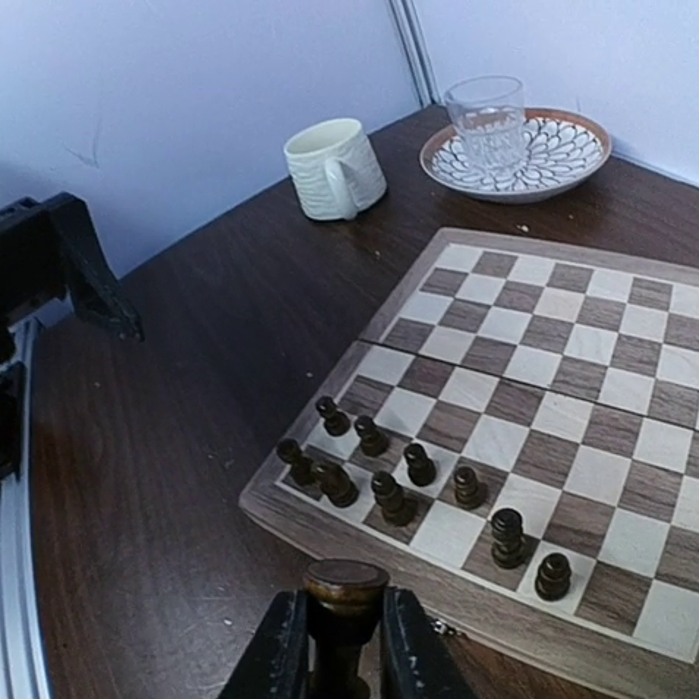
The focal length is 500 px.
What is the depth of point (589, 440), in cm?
24.5
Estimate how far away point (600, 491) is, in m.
0.224
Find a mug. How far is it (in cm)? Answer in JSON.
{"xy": [334, 167], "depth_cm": 47.0}
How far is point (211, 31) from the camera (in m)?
0.570
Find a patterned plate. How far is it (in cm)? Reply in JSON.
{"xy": [569, 145], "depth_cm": 48.3}
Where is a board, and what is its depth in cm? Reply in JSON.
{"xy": [604, 384], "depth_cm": 26.4}
